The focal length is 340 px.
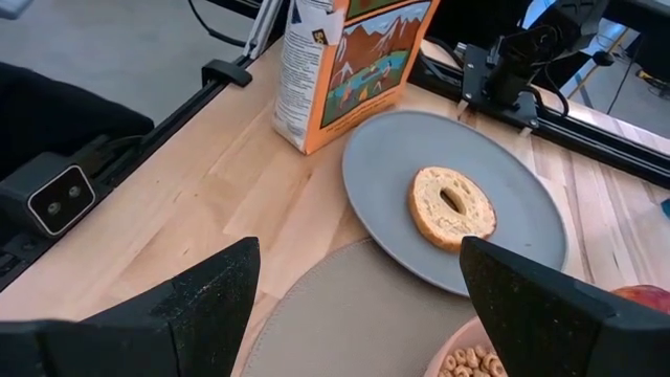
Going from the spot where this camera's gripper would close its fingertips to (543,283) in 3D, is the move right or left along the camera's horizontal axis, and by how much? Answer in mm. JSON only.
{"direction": "right", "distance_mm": 35}

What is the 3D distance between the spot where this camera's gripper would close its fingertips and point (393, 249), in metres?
0.211

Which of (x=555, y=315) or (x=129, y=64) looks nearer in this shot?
(x=555, y=315)

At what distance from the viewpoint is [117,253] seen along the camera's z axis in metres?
0.265

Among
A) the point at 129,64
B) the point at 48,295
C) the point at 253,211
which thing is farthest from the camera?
the point at 129,64

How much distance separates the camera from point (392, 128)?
0.434 metres

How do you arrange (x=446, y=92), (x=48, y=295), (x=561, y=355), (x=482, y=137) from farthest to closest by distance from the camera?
(x=446, y=92), (x=482, y=137), (x=48, y=295), (x=561, y=355)

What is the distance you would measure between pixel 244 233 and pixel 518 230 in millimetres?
303

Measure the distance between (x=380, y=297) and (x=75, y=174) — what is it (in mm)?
261

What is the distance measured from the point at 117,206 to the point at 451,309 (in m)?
0.308

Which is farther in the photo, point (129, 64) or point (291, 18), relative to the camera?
point (129, 64)

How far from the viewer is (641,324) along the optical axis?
0.056 m

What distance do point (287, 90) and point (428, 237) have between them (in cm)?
19.9

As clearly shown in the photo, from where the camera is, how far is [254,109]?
414 mm

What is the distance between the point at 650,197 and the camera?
0.510 metres

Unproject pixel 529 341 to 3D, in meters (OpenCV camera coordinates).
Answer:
(0.045, 0.034, 0.076)

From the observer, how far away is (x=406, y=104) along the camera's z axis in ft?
1.654

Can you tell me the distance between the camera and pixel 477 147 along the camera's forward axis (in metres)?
0.461

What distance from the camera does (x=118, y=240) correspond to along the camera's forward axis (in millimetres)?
272

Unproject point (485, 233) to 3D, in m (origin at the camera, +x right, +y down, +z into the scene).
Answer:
(0.154, 0.043, 0.340)

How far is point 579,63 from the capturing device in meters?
1.236

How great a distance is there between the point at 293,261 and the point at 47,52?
6.592 feet

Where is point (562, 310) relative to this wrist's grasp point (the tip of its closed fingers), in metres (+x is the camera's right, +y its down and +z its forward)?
(0.035, 0.005, -0.043)

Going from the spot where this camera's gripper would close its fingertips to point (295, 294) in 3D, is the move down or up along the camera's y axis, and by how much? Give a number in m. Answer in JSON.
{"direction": "down", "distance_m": 0.068}

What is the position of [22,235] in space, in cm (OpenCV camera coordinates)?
(-23.0, 3.3, 25.0)

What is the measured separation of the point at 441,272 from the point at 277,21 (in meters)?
0.414
